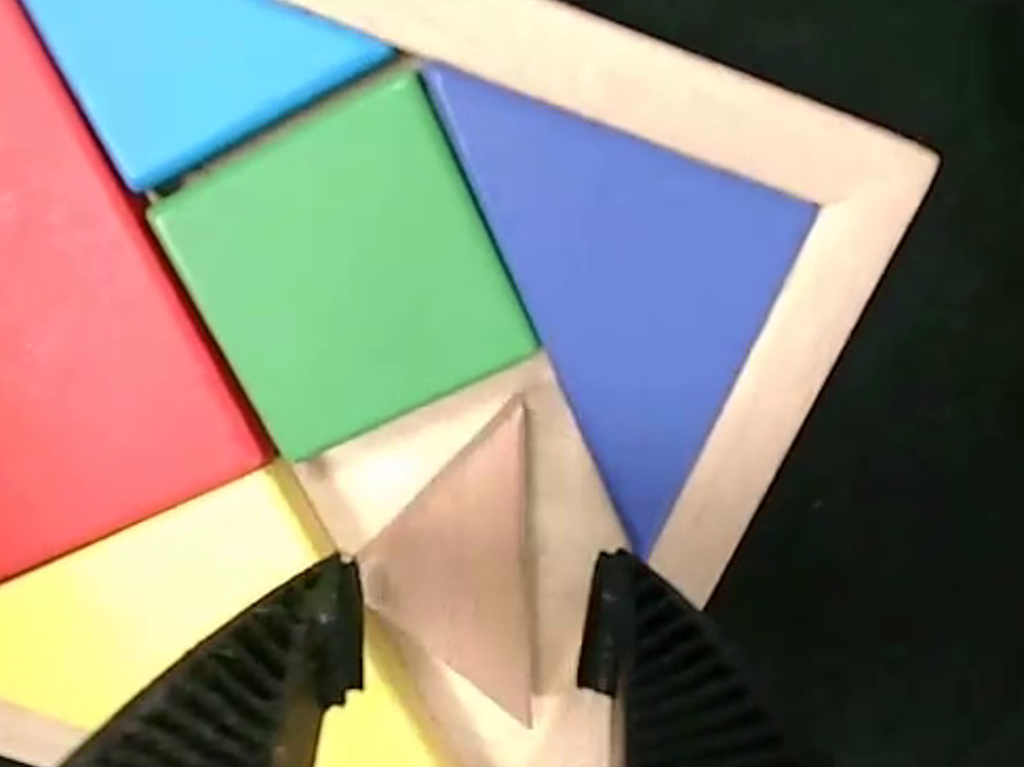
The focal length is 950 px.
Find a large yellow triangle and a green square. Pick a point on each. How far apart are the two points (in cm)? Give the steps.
Large yellow triangle: pixel (133, 626), depth ≈ 13.6 cm
Green square: pixel (344, 266), depth ≈ 11.5 cm
Offset across the image ≈ 5.7 cm
Depth offset = 13.6 - 11.5 = 2.1 cm
Straight-line distance = sqrt(offset across the image^2 + depth offset^2) = sqrt(5.7^2 + 2.1^2) = 6.1 cm
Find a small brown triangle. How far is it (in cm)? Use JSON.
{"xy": [458, 572], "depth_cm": 12.8}
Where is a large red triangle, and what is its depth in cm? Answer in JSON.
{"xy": [49, 374], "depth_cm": 12.2}
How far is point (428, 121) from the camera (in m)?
0.109
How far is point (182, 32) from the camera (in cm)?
10.8
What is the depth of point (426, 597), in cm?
12.9
